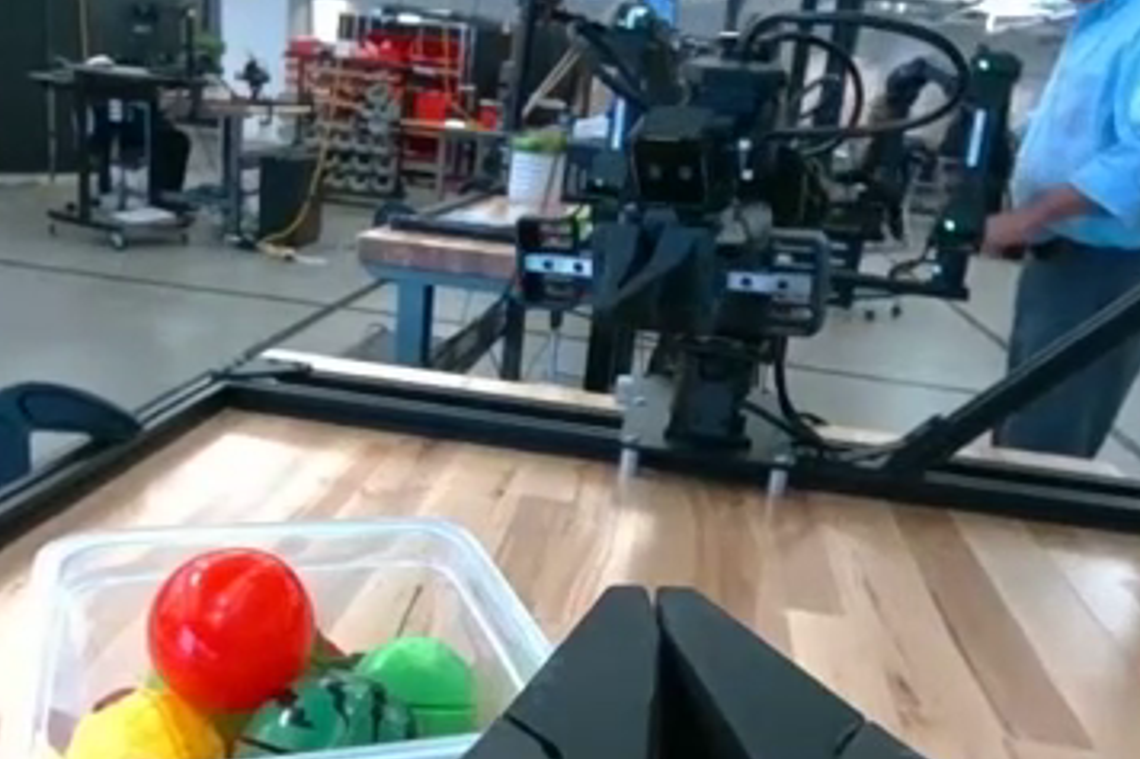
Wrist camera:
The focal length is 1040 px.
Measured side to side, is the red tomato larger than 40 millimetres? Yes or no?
Yes.
